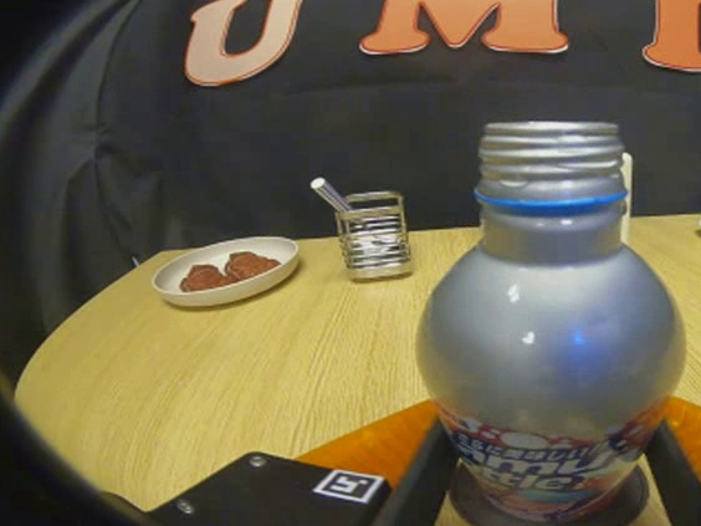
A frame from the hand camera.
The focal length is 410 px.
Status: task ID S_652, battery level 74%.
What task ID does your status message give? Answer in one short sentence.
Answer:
The task ID is S_652.
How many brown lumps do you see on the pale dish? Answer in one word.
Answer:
Two
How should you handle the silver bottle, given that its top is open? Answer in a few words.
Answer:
Keep it upright and grip gently.
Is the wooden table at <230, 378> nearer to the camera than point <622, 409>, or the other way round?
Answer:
point <622, 409>
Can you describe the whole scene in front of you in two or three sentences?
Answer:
A silver bottle with a colorful label stands close to me on a light wooden table. Farther back are a pale dish holding brown lumps and a small metal wire basket with a light stick-like item in it. Behind the table hangs a dark cloth with large orange letters on it.
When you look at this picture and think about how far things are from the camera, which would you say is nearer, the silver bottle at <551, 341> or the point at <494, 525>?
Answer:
the silver bottle
